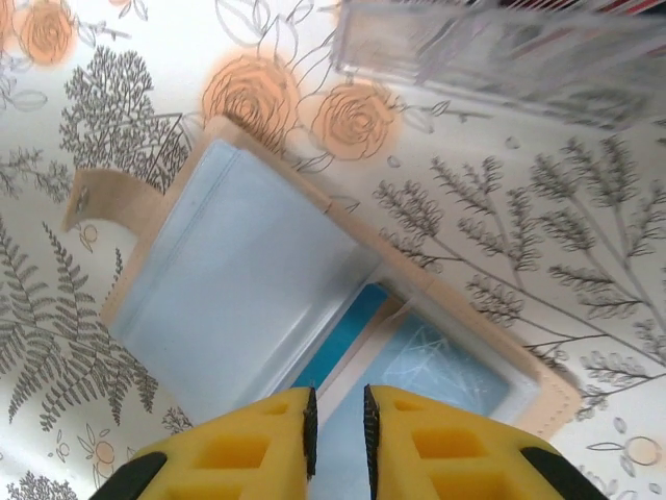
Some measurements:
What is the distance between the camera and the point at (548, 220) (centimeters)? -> Around 12.6 centimeters
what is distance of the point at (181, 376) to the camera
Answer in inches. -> Around 6.5 inches
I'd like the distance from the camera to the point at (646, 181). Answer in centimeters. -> Around 11.8 centimeters
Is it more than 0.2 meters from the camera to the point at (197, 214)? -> No
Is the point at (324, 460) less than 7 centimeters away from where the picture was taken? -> No
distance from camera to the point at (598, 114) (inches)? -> Around 4.7 inches
